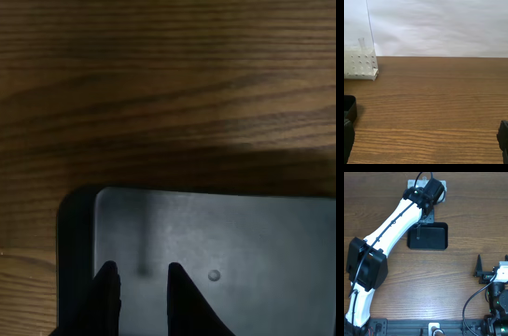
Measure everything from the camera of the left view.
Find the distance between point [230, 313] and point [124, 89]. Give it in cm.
approximately 16.3 cm

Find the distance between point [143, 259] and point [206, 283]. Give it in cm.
approximately 4.5 cm

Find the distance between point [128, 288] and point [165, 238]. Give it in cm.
approximately 4.3 cm

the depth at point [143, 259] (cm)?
approximately 20.2 cm

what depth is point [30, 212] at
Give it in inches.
approximately 7.9 in

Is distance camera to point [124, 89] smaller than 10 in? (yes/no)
yes

